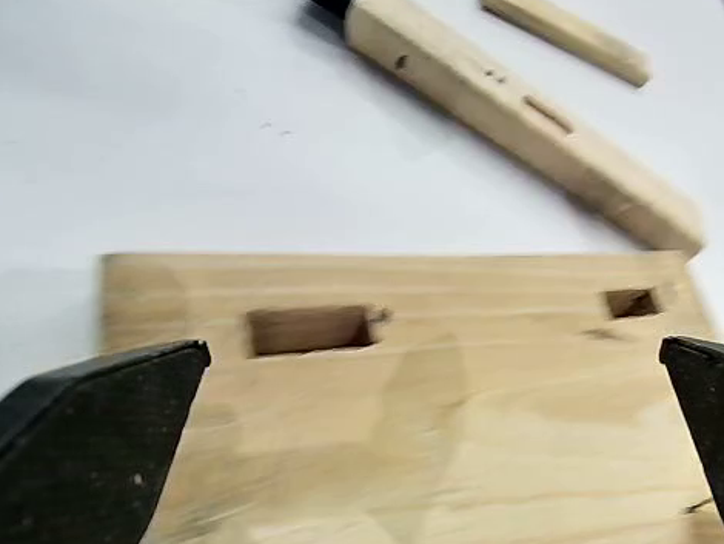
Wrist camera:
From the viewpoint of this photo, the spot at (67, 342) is 14 cm away.
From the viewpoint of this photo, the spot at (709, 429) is 7 cm away.
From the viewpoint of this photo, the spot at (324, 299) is 15 cm away.
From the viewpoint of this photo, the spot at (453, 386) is 14 cm away.
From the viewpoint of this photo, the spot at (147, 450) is 8 cm away.
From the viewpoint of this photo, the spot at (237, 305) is 14 cm away.
